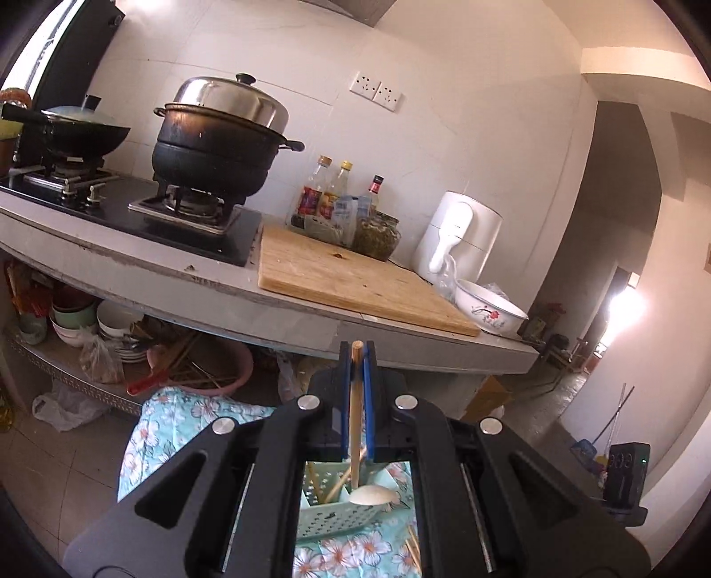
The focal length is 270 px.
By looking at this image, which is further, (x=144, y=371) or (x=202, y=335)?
(x=202, y=335)

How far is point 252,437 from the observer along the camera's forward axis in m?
0.067

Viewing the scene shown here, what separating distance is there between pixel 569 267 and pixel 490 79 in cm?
413.6

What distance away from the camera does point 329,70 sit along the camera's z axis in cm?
68.4

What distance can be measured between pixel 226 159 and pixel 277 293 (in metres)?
0.265

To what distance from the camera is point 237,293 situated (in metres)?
0.327

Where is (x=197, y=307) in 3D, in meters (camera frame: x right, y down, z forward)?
(-0.210, 0.032, 0.316)

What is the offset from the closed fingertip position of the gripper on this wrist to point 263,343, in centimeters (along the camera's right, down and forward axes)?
(-13.3, 5.1, 23.3)

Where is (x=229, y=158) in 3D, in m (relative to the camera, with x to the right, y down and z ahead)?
(-0.225, -0.217, 0.407)

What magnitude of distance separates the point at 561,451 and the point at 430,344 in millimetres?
2204

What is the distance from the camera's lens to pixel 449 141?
891mm

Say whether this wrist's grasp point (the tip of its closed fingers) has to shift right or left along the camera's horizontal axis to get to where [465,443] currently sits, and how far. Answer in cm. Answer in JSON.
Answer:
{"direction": "right", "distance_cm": 3.2}

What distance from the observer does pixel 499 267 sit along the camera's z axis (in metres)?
1.207

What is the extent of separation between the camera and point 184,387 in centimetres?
46.4

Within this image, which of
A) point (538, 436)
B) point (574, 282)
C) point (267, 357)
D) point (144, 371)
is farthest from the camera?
point (574, 282)

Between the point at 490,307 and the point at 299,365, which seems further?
the point at 299,365

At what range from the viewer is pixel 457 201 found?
0.748 meters

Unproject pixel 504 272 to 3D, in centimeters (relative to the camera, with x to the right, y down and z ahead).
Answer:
(74.2, -5.2, 123.4)

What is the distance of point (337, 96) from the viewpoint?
0.729 metres

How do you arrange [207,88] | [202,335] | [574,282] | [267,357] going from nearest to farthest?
[207,88], [202,335], [267,357], [574,282]

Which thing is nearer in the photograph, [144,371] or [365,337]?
[365,337]

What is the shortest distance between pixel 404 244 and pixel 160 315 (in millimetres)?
843

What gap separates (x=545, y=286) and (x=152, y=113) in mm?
5270

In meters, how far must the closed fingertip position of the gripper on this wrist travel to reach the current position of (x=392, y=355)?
0.328

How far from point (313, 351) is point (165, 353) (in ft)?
1.317

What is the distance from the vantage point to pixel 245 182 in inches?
18.43

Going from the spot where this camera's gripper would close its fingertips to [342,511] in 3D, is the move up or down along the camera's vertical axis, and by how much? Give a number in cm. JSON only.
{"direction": "down", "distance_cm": 25.1}
